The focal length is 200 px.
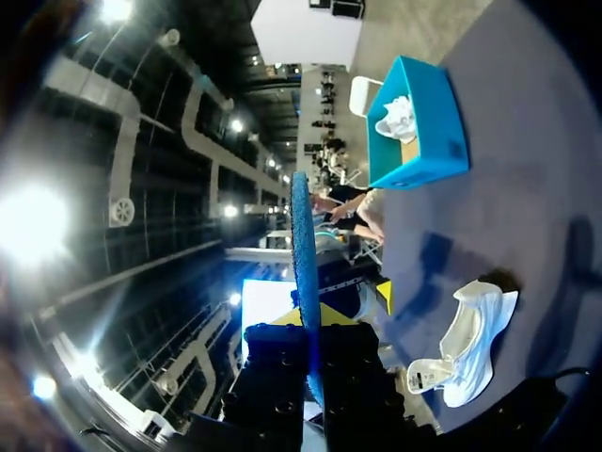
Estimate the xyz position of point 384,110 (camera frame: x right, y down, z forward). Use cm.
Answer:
(25.0, -43.1, 58.0)

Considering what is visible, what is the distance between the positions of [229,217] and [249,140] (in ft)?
10.29

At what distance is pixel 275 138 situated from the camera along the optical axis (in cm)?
718.3

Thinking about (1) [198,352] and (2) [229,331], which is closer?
(1) [198,352]

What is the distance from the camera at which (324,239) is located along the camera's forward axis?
0.42 m

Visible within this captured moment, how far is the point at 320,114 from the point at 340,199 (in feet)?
20.29

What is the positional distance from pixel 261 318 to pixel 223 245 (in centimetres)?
523.0

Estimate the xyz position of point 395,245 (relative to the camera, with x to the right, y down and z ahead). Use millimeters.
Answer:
(339, 57, 777)

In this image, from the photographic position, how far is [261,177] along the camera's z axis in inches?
286.85

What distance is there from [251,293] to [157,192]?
4052 mm

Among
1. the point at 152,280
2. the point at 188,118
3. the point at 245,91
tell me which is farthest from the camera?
the point at 245,91

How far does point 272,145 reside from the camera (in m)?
7.22

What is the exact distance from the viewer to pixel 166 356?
339.1cm

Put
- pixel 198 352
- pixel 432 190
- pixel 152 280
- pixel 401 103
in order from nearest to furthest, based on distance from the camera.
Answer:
pixel 401 103, pixel 432 190, pixel 152 280, pixel 198 352

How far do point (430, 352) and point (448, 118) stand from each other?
0.61 meters

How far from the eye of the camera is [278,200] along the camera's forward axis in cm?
748.2

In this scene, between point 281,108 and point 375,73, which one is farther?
point 281,108

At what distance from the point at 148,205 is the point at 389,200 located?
16.626 feet

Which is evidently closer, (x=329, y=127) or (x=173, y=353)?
(x=173, y=353)

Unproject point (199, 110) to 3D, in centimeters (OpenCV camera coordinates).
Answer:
(-343.9, -363.8, 441.3)

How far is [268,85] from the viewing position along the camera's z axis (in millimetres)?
5853

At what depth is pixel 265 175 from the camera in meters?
7.32

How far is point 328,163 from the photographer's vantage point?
6072 millimetres
